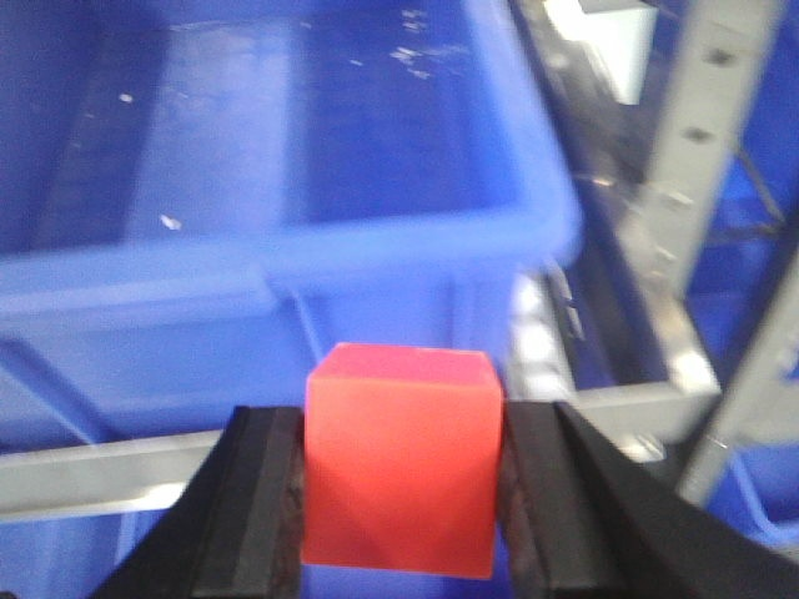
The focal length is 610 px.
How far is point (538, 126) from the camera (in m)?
0.264
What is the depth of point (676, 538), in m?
0.071
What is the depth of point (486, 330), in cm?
30.2
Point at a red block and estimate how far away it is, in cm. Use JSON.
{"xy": [403, 421], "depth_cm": 10.2}
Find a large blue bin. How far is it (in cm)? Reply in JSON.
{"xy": [247, 184], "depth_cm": 49.0}
